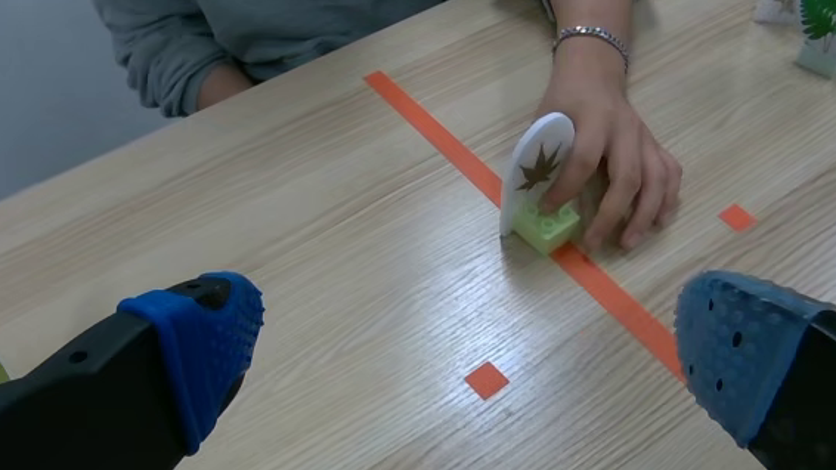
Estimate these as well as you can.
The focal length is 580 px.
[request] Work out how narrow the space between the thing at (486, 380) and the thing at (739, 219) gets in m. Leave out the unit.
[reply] 0.20
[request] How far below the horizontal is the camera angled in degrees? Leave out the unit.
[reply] 50
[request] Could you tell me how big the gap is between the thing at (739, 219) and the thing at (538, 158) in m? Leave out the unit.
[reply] 0.11
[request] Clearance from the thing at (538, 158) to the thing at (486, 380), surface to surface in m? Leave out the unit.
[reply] 0.09
